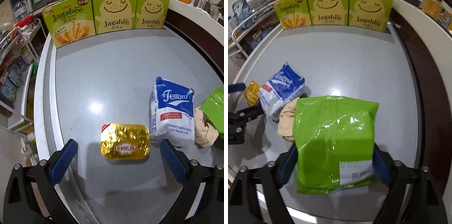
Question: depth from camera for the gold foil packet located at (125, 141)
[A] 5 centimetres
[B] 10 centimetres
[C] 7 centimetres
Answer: B

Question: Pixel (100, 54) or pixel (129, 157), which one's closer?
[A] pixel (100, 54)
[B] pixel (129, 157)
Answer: B

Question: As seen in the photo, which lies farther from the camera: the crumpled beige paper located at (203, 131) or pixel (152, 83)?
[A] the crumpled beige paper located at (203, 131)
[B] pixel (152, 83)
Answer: B

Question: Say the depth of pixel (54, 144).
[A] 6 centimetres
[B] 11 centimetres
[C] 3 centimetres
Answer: B

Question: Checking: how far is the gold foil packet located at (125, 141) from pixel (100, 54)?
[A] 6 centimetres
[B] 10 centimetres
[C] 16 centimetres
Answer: C

